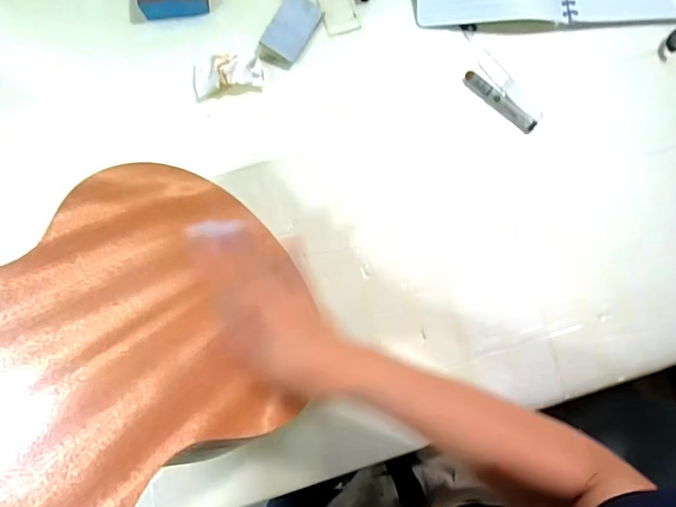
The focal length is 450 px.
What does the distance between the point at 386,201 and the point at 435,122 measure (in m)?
0.10

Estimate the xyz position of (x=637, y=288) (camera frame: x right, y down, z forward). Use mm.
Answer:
(325, 37, 473)

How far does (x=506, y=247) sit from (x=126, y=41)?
0.48 meters

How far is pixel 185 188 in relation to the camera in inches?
15.27

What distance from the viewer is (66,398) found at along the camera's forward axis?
0.26 m

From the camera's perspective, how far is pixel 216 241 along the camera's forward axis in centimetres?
37.1

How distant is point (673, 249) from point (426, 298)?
0.28 meters

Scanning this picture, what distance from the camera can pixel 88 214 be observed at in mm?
321

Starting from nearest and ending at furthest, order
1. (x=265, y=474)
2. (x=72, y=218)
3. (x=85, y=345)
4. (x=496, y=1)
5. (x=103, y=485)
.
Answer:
(x=103, y=485) < (x=85, y=345) < (x=72, y=218) < (x=265, y=474) < (x=496, y=1)

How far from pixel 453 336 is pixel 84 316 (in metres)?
0.33

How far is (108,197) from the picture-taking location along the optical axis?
0.34 metres

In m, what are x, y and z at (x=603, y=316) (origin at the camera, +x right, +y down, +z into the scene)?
(0.284, 0.067, 0.468)

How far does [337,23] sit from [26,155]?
38.3 centimetres

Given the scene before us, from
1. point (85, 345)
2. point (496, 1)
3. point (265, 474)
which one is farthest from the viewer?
point (496, 1)

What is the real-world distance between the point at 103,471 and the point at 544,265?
0.43 meters

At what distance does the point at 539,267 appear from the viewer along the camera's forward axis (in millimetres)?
485

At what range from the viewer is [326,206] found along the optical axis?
19.30 inches

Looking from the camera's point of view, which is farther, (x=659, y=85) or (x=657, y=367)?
(x=659, y=85)

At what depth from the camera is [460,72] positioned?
498 millimetres

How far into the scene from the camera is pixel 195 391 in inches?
12.02

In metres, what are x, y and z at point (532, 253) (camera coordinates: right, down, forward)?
(0.216, 0.000, 0.491)

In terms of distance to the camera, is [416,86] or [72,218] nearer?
[72,218]

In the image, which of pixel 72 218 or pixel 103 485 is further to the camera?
pixel 72 218
